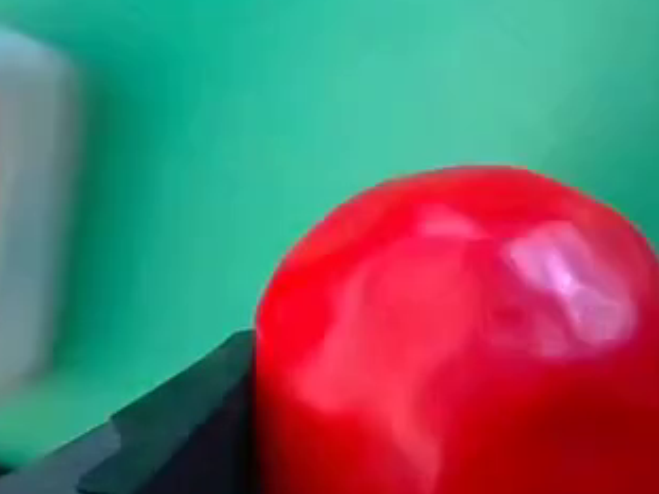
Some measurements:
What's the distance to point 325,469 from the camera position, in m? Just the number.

0.078

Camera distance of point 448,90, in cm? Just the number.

28.7

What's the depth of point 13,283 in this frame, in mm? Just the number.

324

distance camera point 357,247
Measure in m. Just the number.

0.084

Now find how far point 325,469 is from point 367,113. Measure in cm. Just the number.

23.9

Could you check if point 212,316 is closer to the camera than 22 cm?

No.

